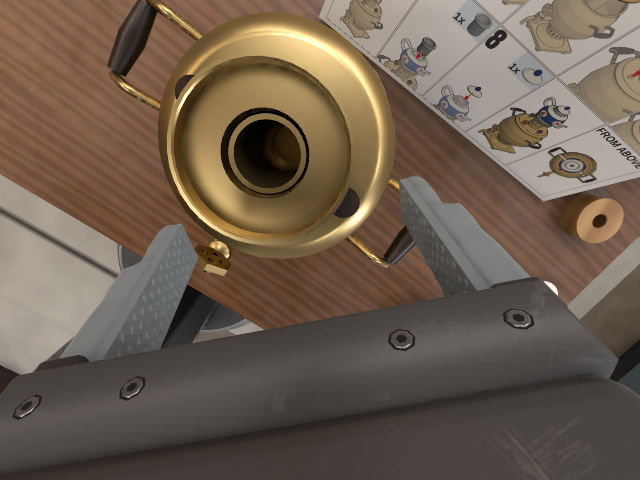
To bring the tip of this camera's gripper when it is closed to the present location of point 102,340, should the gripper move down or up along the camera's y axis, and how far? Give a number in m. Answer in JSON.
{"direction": "down", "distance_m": 0.037}

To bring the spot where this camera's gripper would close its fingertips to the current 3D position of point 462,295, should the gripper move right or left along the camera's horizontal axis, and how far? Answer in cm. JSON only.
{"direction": "right", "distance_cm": 4.0}

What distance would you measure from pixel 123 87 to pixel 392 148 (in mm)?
213

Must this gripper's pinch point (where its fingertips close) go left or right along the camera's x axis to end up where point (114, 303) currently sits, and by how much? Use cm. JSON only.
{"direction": "left", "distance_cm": 5.4}

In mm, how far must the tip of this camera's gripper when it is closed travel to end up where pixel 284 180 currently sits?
91

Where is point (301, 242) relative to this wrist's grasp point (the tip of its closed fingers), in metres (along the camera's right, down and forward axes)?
(-0.003, 0.011, 0.110)

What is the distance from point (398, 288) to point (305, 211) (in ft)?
1.298

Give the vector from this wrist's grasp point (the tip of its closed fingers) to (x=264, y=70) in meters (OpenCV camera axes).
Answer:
(-0.017, -0.079, 0.019)

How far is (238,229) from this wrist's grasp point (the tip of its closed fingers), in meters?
0.055

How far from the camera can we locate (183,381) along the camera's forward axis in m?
0.060

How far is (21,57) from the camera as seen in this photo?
17.20 inches

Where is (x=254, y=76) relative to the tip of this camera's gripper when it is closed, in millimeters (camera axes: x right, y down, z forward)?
(-22, -76, 20)

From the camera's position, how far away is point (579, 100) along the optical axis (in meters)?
0.349

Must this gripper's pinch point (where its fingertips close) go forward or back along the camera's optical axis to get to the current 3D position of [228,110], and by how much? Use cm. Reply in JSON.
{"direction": "forward", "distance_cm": 2.4}

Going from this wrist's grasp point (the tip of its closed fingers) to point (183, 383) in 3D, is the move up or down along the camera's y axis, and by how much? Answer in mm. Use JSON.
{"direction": "down", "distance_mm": 35}

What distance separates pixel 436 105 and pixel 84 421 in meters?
0.491

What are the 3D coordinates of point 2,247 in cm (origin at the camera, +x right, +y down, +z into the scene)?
(-120.2, 2.8, 124.5)

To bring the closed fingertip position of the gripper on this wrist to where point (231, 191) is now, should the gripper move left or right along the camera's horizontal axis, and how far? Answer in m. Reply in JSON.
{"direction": "left", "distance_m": 0.039}

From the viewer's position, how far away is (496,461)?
41 mm

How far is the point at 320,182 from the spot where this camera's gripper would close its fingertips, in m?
0.046
